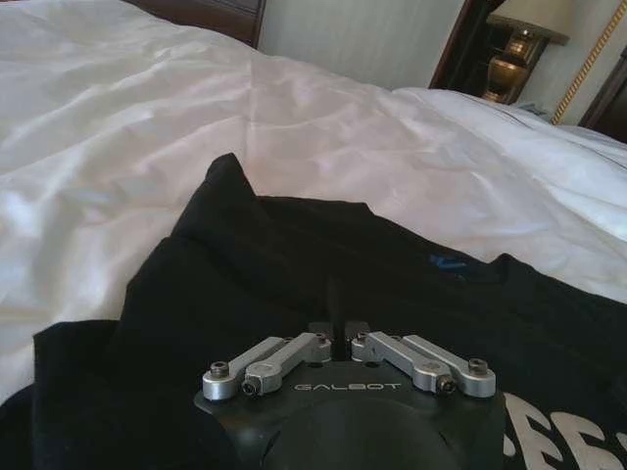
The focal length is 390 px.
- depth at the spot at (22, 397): 6.2 inches
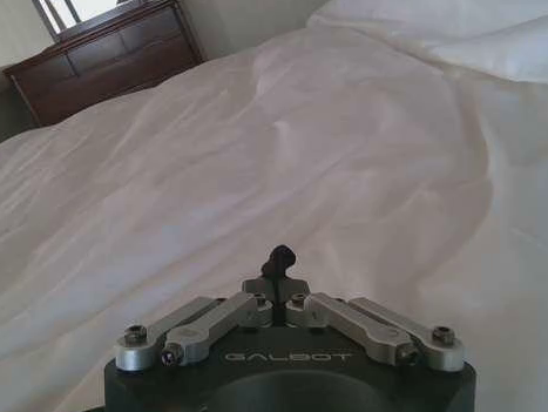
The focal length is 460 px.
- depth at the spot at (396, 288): 10.1 inches
